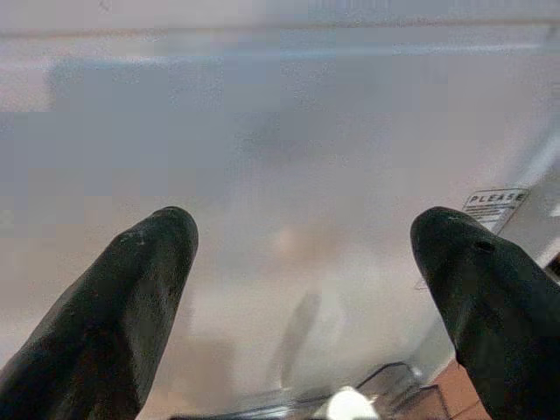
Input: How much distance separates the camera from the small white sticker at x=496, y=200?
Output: ~20.4 centimetres
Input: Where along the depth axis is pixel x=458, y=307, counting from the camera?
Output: ~7.9 centimetres
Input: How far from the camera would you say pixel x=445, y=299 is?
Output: ~8.4 centimetres
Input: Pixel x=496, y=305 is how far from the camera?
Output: ~6.7 centimetres
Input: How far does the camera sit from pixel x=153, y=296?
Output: ~7.1 centimetres
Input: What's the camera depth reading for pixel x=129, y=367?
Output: ~6.4 centimetres
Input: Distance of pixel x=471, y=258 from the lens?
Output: ~7.5 centimetres
